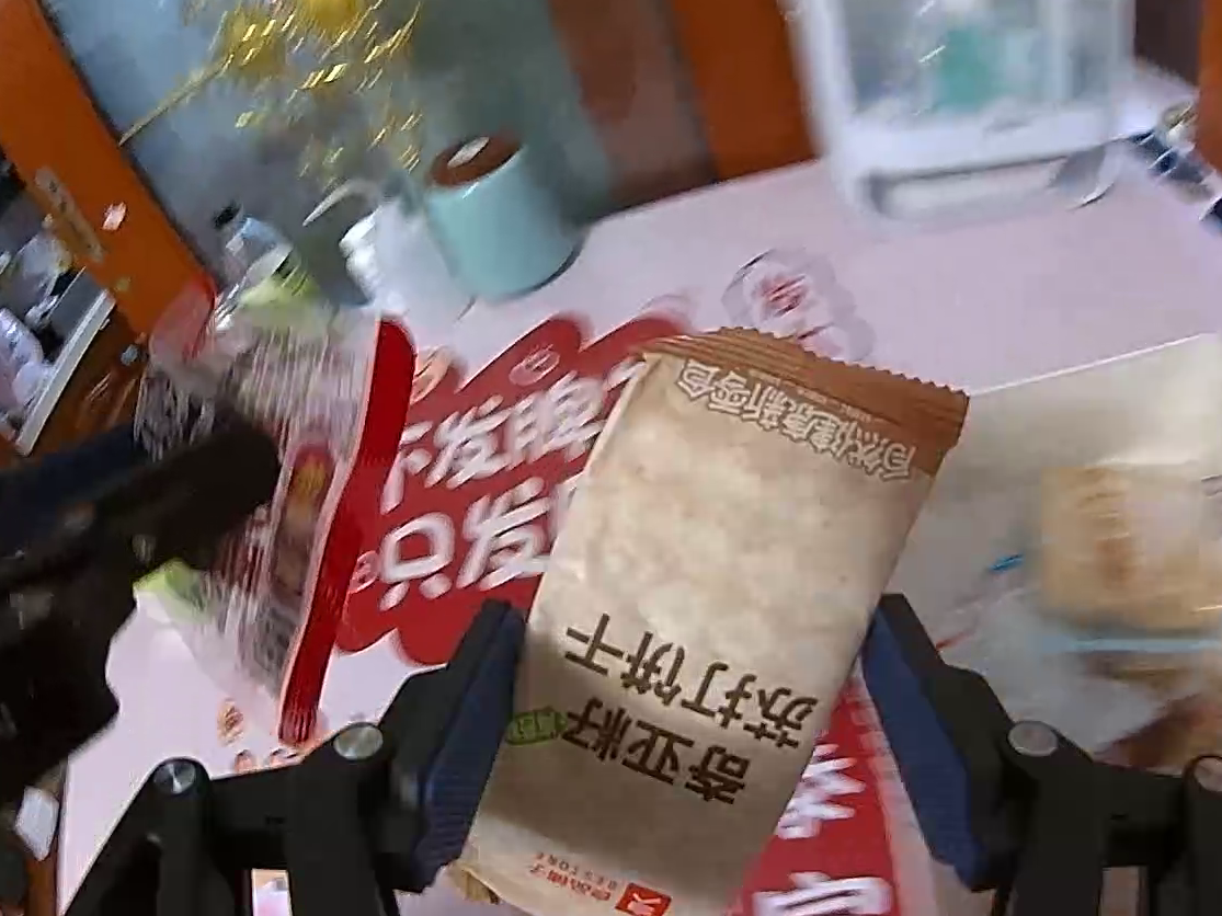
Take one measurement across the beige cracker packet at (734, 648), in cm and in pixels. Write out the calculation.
Real size ≈ 5.6 cm
Endpoints: (549, 564), (836, 695)
Size in the image = sqrt((836 - 549)^2 + (695 - 564)^2) = 315 px
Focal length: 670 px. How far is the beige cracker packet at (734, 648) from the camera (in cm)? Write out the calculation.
Depth = focal length * real size / size in the image = 670 * 5.6 / 315 = 11.9 cm
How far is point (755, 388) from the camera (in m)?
0.12
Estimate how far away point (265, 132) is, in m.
0.55
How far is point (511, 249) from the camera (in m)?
0.57
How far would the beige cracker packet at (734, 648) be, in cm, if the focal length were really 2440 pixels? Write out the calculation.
Depth = focal length * real size / size in the image = 2440 * 5.6 / 315 = 43.4 cm
